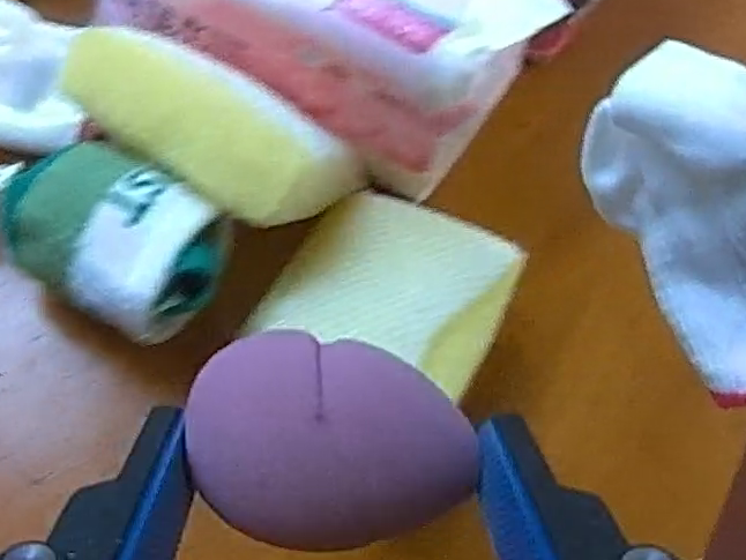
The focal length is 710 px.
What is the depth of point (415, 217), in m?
0.206
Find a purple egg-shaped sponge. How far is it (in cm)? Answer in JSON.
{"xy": [312, 448], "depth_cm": 9.8}
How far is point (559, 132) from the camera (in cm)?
26.8
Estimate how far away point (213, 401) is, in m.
0.105
